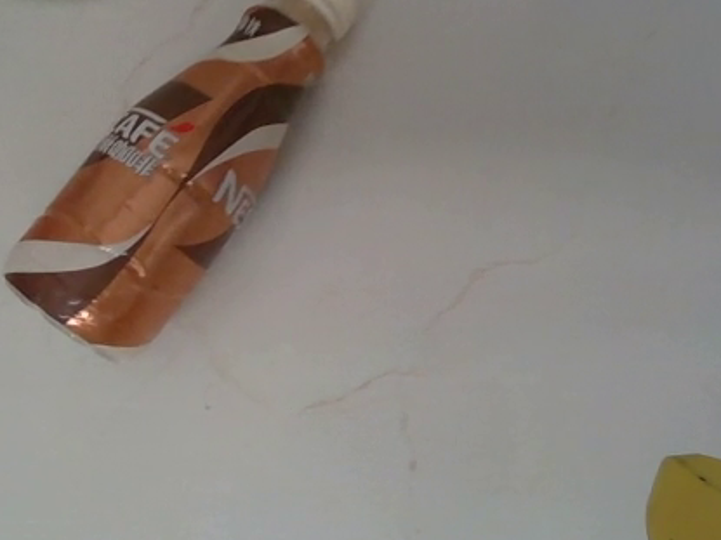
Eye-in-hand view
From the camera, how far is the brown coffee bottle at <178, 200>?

Close to 8.7 in.

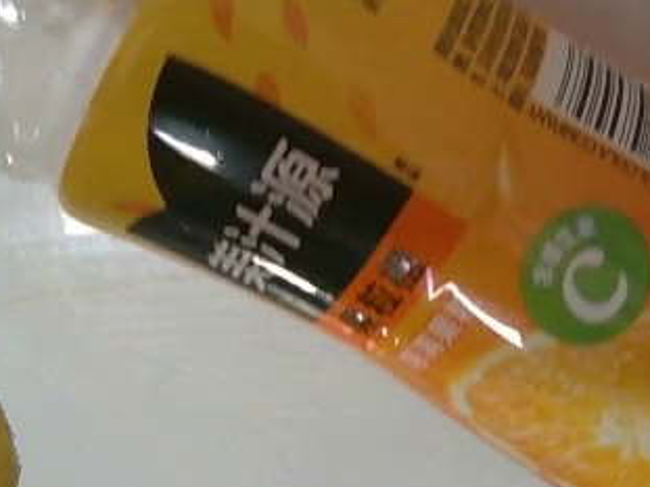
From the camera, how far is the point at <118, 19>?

Close to 3.5 in.

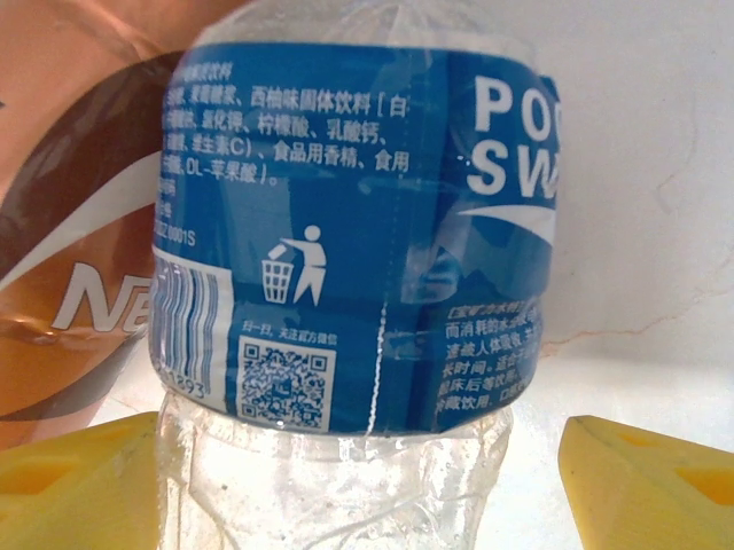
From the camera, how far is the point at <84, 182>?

Close to 2.8 in.

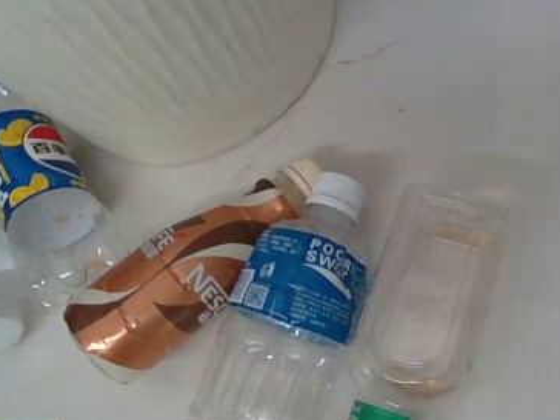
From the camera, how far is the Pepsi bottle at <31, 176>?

Close to 15.2 in.

